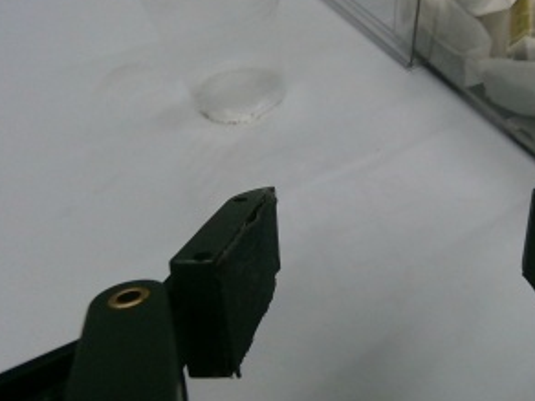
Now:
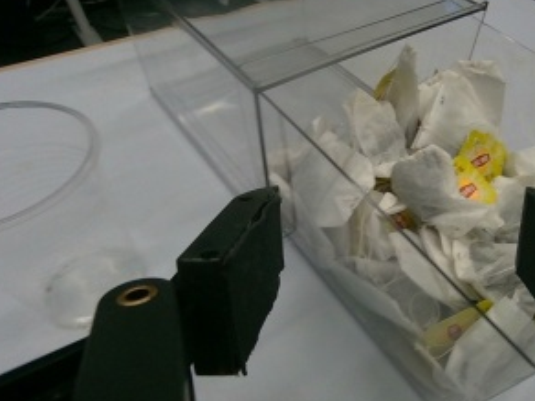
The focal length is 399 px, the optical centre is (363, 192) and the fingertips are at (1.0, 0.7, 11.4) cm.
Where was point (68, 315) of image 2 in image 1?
[217, 114]
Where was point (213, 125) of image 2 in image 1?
out of view
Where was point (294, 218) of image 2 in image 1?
[433, 31]
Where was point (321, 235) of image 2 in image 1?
[478, 27]
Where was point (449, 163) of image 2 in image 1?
out of view
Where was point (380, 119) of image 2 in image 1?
out of view
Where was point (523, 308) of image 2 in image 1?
out of view
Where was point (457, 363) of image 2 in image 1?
out of view
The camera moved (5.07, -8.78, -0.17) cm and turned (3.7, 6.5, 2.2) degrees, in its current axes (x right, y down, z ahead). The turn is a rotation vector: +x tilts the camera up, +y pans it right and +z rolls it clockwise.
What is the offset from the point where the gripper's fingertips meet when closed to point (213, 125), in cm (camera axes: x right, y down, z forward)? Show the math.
Match in image 1: out of view, so can't triangulate
Depth by eye ≈ 22.6 cm
Right of the camera = (x − centre x) × depth / focal length = (213 − 363) × 22.6 / 399 = -8.5 cm
Down from the camera = (y − centre y) × depth / focal length = (125 − 192) × 22.6 / 399 = -3.8 cm
From the fingertips = (right, down, depth) − fingertips = (-8.5, -3.8, 22.6) − (1.0, 0.7, 11.4) = (-9.5, -4.5, 11.2) cm
Between the fingers? no
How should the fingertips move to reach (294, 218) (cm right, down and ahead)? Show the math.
Match in image 1: (433, 31)
Lens distortion: small
Without the rotation = (433, 31) rotated by (-3.7, -6.5, -2.2) degrees = (380, 60)
Parallax in y = 60 − 218 = -158 px
Pixels from centre = 60 − 192 = -132 px
Depth = (focal length × move down − pixels from centre × move ahead) / parallax = (399 × (-8.78) − (-132) × (-0.17)) / (-158) = (-3503.22 − 22.44) / (-158) = -3525.66 / (-158) = 22.3 cm
Right of the camera = (x − centre x) × depth / focal length = (294 − 363) × 22.3 / 399 = -3.9 cm
Down from the camera = (y − centre y) × depth / focal length = (218 − 192) × 22.3 / 399 = 1.5 cm
From the fingertips = (right, down, depth) − fingertips = (-3.9, 1.5, 22.3) − (1.0, 0.7, 11.4) = (-4.9, 0.8, 10.9) cm
Between the fingers? no
